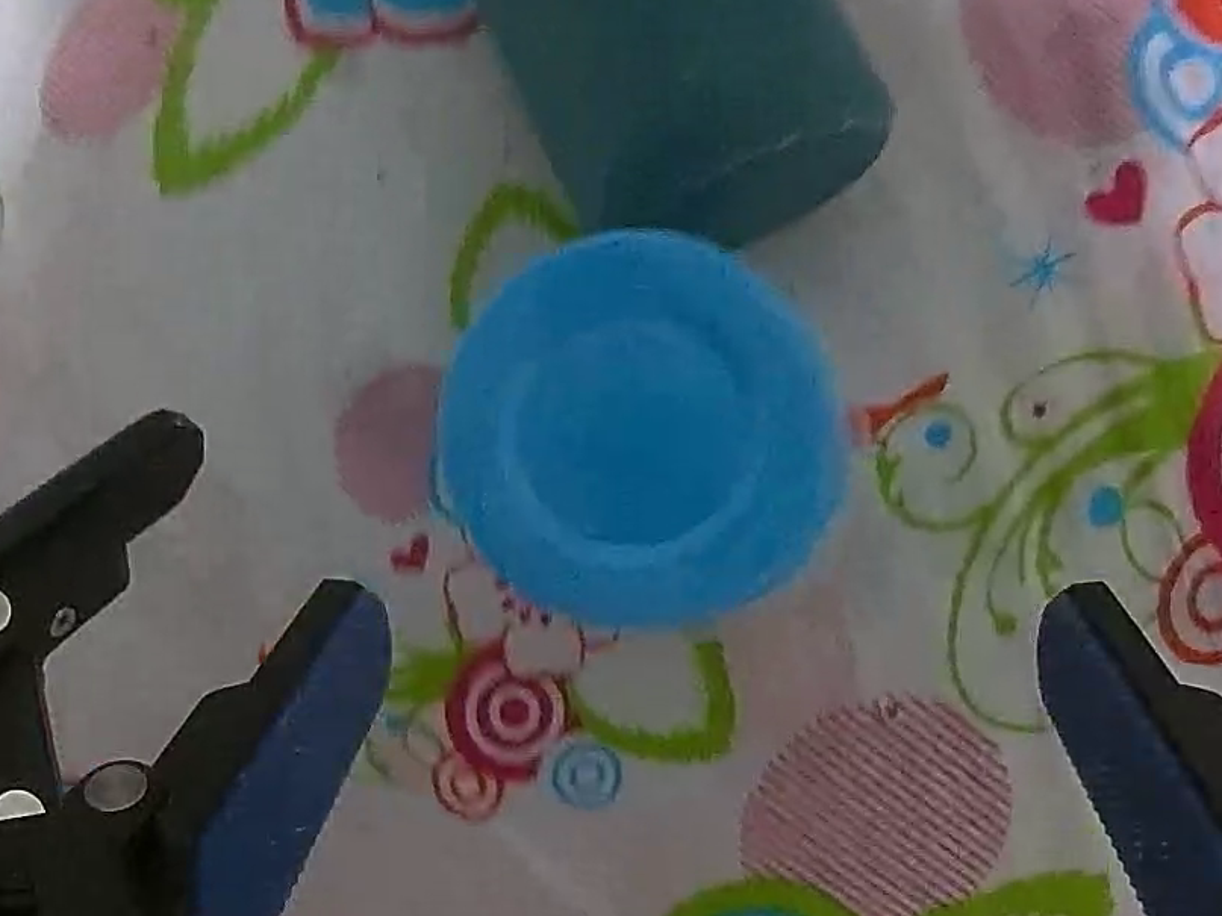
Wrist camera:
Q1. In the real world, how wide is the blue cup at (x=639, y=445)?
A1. 5.5 centimetres

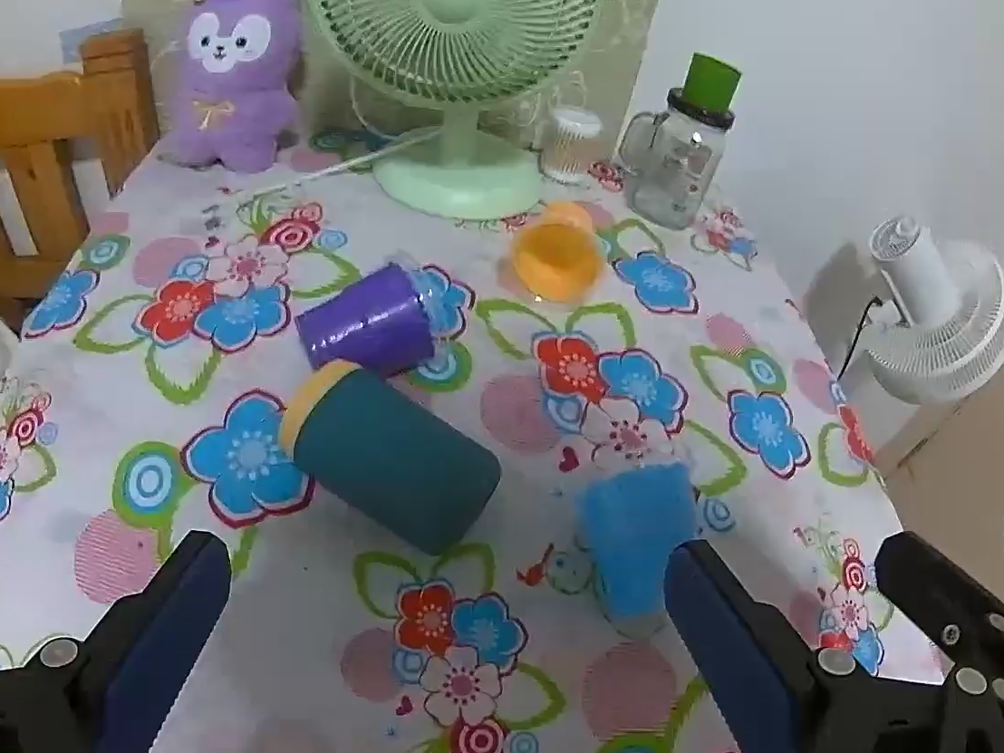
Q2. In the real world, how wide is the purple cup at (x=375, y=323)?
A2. 7.6 centimetres

